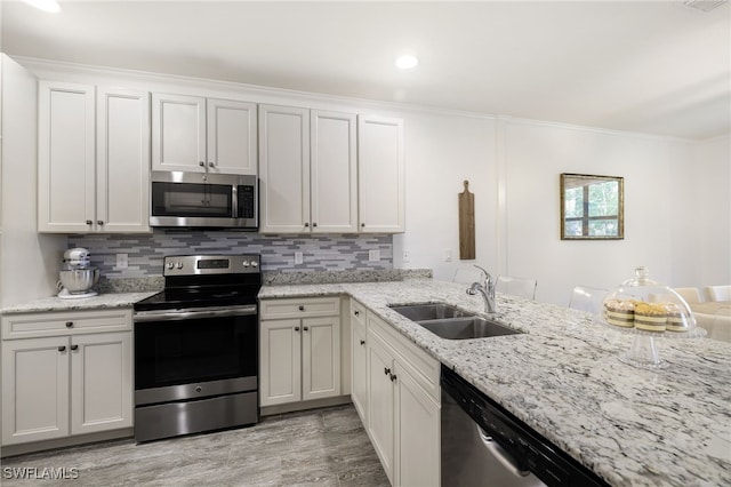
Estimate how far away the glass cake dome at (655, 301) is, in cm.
90.6
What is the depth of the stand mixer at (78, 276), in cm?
216.0
